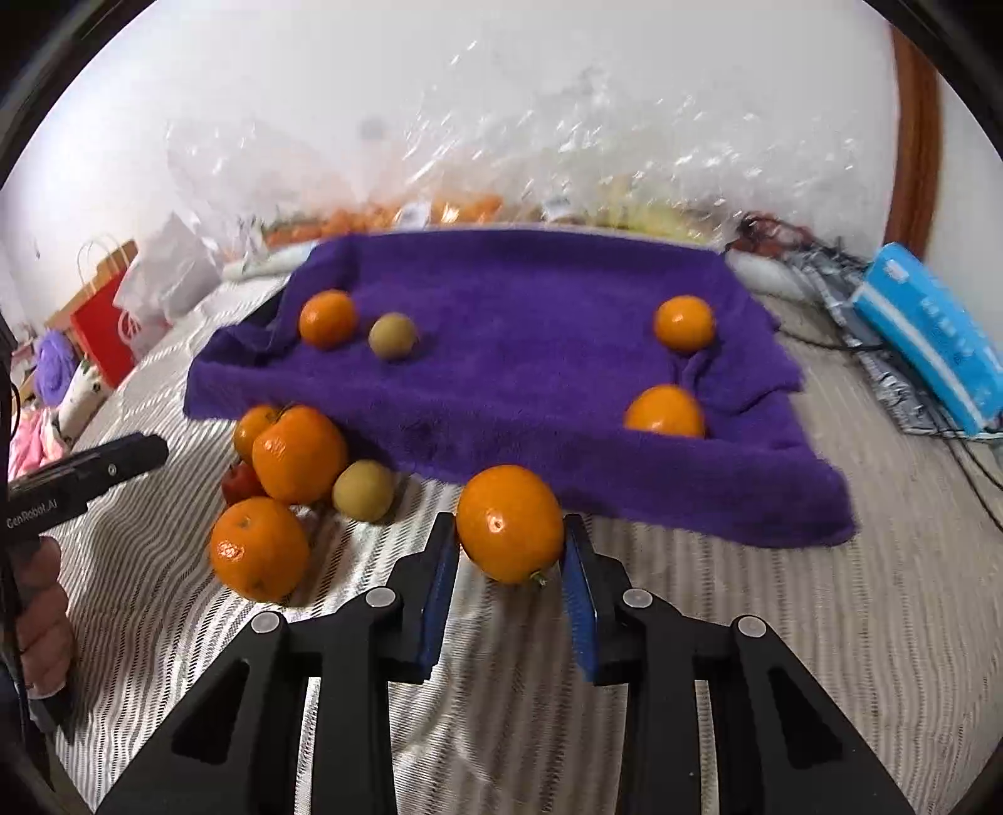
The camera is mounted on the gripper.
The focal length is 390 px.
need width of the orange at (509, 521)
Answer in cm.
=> 3.0 cm
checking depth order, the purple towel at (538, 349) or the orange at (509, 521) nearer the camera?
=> The orange
